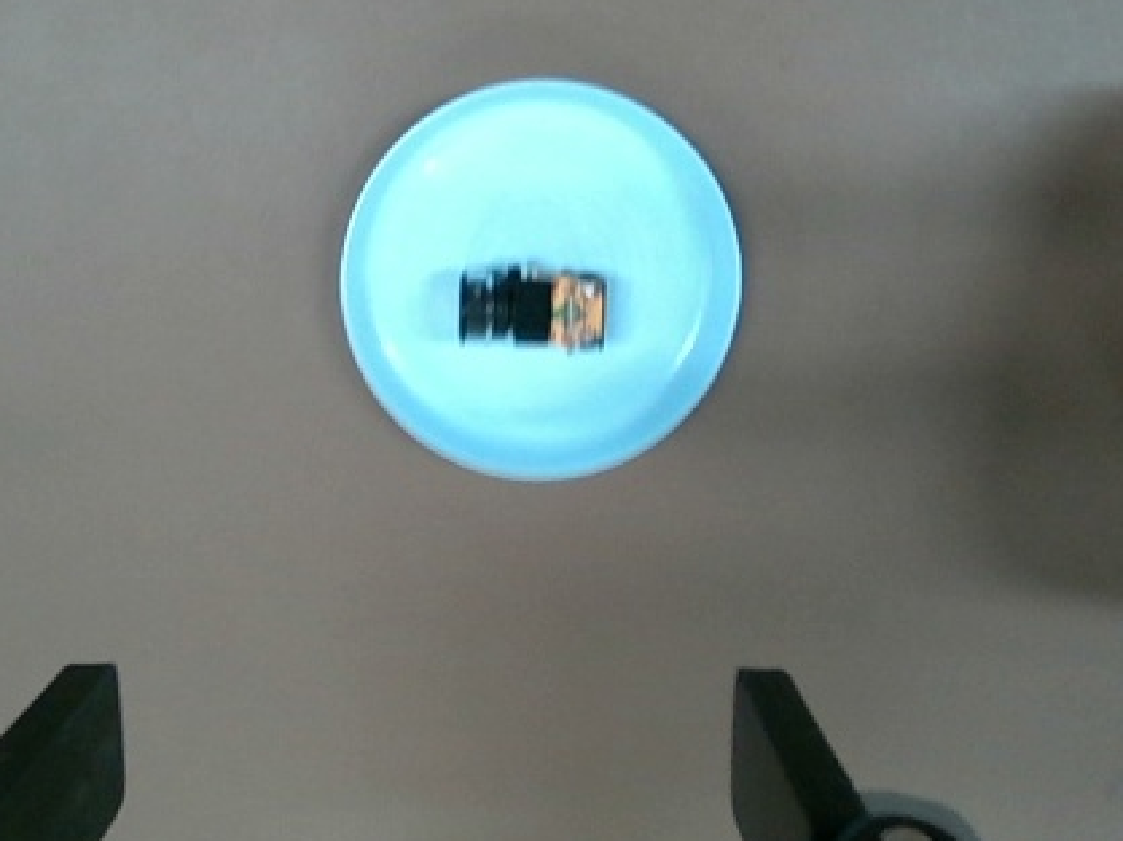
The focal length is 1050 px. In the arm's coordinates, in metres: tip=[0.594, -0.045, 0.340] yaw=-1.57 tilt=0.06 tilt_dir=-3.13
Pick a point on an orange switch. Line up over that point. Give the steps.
Orange switch: pixel (535, 313)
Where the gripper would land: (470, 355)
Error right in the image ≈ 0.031 m
Error up in the image ≈ 0.023 m
Image right, in the arm's axes = (cos(yaw), sin(yaw)) = (cos(-1.57), sin(-1.57)) = (0.001, -1.000)
Image up, in the arm's axes = (-sin(yaw), cos(yaw)) = (1.000, 0.001)
Move = error right × image right + error up × image up = 0.031 × (0.001, -1.000) + 0.023 × (1.000, 0.001) = (0.023, -0.031) m
Target = tip + move = (0.594, -0.045) + (0.023, -0.031) = (0.617, -0.076) m
Length of the move = √(0.023² + (-0.031)²) = 0.039 m
Lined up already (within 0.02 m)? 0.039 ≥ 0.02, so no
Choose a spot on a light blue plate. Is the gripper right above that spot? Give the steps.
Light blue plate: pixel (538, 159)
Where the gripper would land: (470, 355)
Error right in the image ≈ 0.033 m
Error up in the image ≈ 0.092 m
Image right, in the arm's axes = (cos(yaw), sin(yaw)) = (cos(-1.57), sin(-1.57)) = (0.001, -1.000)
Image up, in the arm's axes = (-sin(yaw), cos(yaw)) = (1.000, 0.001)
Move = error right × image right + error up × image up = 0.033 × (0.001, -1.000) + 0.092 × (1.000, 0.001) = (0.092, -0.033) m
Target = tip + move = (0.594, -0.045) + (0.092, -0.033) = (0.686, -0.078) m
Length of the move = √(0.092² + (-0.033)²) = 0.098 m
Lined up (within 0.02 m)? 0.098 ≥ 0.02, so no
